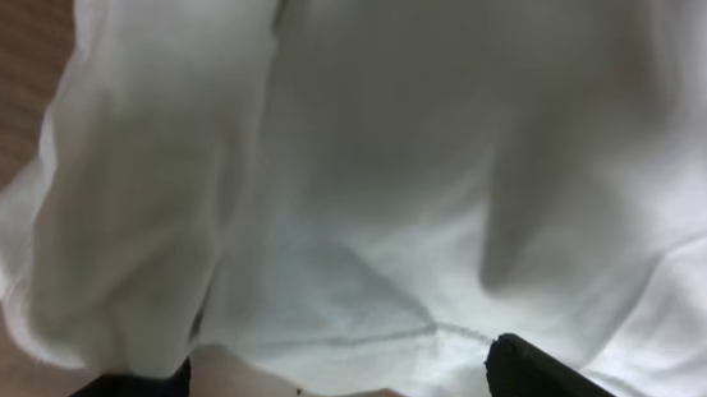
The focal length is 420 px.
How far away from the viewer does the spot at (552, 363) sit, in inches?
About 3.0 in

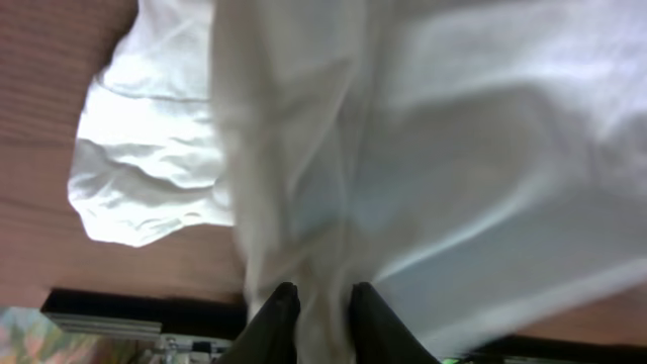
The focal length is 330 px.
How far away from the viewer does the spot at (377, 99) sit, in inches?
About 5.4 in

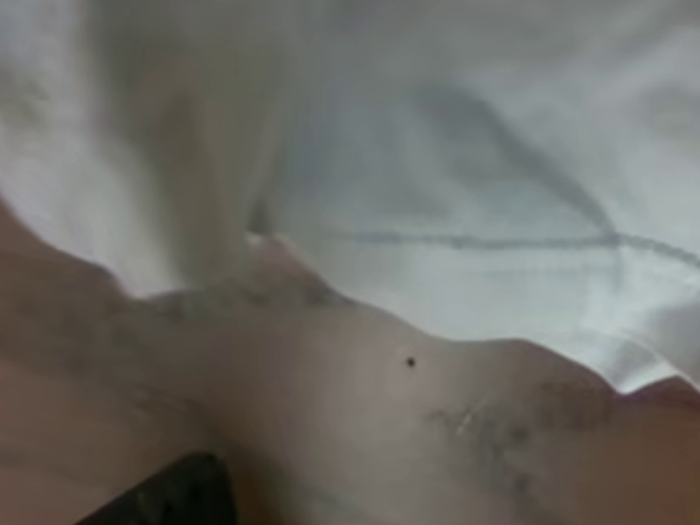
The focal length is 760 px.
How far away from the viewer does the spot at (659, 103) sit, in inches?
About 4.8 in

